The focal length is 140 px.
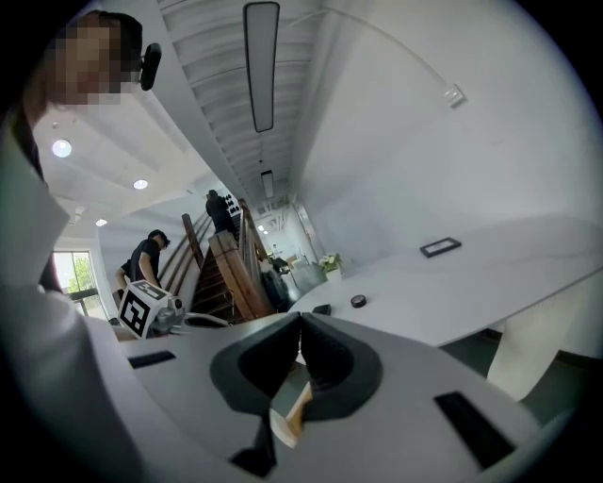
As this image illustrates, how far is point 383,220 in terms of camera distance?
113.1cm

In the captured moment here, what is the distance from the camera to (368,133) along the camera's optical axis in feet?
2.764

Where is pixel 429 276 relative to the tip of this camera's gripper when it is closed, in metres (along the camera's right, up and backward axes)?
(0.407, -0.062, -0.250)

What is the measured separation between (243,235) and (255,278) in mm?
720

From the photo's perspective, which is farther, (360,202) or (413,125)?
(360,202)

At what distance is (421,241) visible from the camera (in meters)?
0.825

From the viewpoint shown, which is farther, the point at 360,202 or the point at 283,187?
the point at 283,187

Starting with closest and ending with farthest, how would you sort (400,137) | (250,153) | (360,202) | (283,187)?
(400,137), (360,202), (250,153), (283,187)

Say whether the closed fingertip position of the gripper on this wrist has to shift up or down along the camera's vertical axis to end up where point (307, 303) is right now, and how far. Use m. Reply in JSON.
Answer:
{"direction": "down", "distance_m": 0.219}

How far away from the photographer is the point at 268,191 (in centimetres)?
289.2

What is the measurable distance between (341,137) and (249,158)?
159.1cm

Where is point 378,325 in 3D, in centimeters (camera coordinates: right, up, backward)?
(18.2, -20.6, -29.0)

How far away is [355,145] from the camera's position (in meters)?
1.024

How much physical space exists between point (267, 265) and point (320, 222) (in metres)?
1.264

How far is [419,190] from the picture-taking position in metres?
0.703

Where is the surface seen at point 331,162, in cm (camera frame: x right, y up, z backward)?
(31.8, 88.0, -147.0)

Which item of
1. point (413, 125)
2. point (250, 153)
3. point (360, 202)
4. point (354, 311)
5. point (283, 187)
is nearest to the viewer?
point (354, 311)

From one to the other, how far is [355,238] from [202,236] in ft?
11.062

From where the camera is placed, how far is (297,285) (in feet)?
10.539

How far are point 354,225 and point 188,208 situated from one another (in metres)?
3.964

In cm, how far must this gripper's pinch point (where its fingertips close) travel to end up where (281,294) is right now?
223.7

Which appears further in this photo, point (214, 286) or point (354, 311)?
point (214, 286)

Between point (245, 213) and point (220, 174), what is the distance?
100.0 centimetres

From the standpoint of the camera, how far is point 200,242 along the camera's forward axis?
2856mm

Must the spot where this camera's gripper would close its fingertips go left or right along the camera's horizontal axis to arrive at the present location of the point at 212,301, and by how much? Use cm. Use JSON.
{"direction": "left", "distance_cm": 139.3}

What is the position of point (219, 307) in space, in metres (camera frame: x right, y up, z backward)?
(-1.229, -0.972, -1.796)

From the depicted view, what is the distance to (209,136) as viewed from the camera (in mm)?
1080
